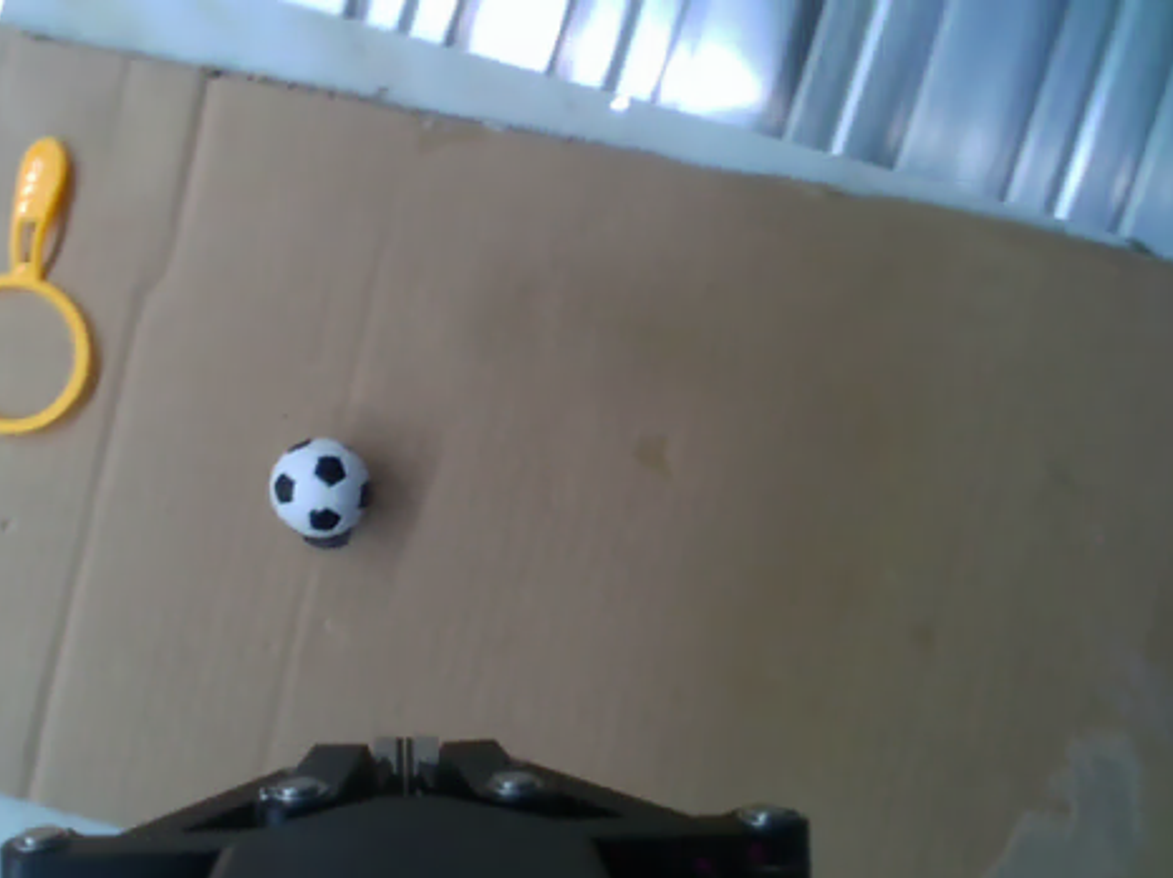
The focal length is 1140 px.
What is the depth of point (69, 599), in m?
0.432
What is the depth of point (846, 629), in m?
0.399
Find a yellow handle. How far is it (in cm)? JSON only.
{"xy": [46, 167], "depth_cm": 42.9}
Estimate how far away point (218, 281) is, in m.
0.427
